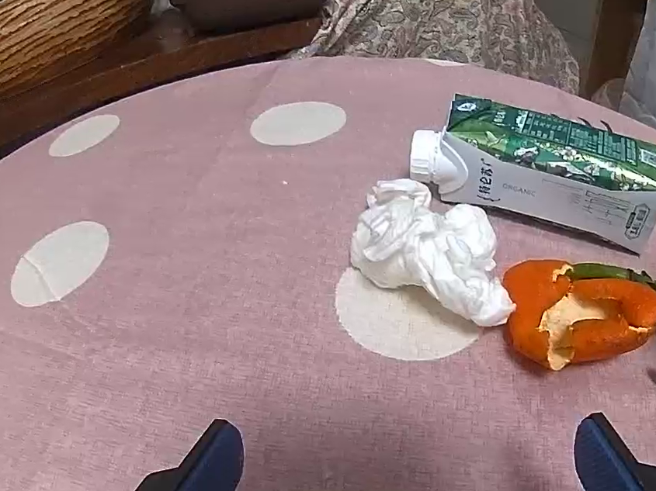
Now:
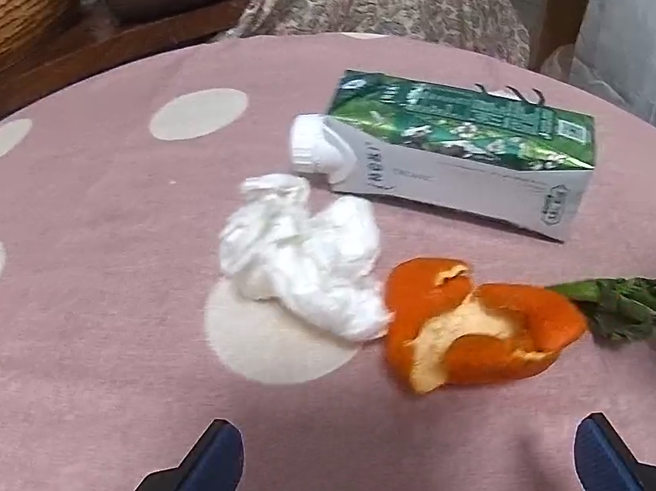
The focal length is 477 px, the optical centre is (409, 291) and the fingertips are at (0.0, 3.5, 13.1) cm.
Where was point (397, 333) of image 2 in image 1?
[519, 320]
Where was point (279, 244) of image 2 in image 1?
[422, 237]
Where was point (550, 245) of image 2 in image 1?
[629, 256]
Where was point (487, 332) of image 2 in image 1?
[594, 319]
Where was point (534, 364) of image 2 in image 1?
[641, 336]
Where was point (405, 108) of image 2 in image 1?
[515, 131]
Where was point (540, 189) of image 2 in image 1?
[626, 207]
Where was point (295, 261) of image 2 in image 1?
[434, 253]
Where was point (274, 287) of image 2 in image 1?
[417, 274]
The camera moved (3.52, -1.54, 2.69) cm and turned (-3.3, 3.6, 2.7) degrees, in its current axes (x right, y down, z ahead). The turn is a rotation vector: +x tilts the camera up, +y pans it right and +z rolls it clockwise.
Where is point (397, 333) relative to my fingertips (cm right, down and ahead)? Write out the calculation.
In image 1: (519, 320)
Lens distortion: small
Corrected for the turn = (519, 320) rotated by (3.3, -3.6, -2.7) degrees = (488, 288)
Disparity in x = 488 - 397 = 91 px
Pixels from centre = 488 - 409 = 79 px
Depth = (focal length * move right - pixels from centre * move ahead) / disparity = (477 * 3.52 - 79 * 2.69) / 91 = (1679.04 - 212.51) / 91 = 1466.53 / 91 = 16.1 cm
Right of the camera = (x - centre x) * depth / focal length = (397 - 409) * 16.1 / 477 = -0.4 cm
Down from the camera = (y - centre y) * depth / focal length = (333 - 291) * 16.1 / 477 = 1.4 cm
Offset = (right, down, depth) - fingertips = (-0.4, 1.4, 16.1) - (0.0, 3.5, 13.1) = (-0.4, -2.1, 3.0) cm
If I closed now, would that point be between the fingertips? no
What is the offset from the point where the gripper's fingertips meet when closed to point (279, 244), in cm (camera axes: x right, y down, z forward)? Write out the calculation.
In image 1: (422, 237)
Lens distortion: small
Corrected for the turn = (422, 237) rotated by (3.3, -3.6, -2.7) degrees = (389, 209)
Disparity in x = 389 - 279 = 110 px
Pixels from centre = 389 - 409 = -20 px
Depth = (focal length * move right - pixels from centre * move ahead) / disparity = (477 * 3.52 - (-20) * 2.69) / 110 = (1679.04 - (-53.8)) / 110 = 1732.84 / 110 = 15.8 cm
Right of the camera = (x - centre x) * depth / focal length = (279 - 409) * 15.8 / 477 = -4.3 cm
Down from the camera = (y - centre y) * depth / focal length = (244 - 291) * 15.8 / 477 = -1.6 cm
Offset = (right, down, depth) - fingertips = (-4.3, -1.6, 15.8) - (0.0, 3.5, 13.1) = (-4.3, -5.1, 2.7) cm
If I closed now, would that point be between the fingertips? no
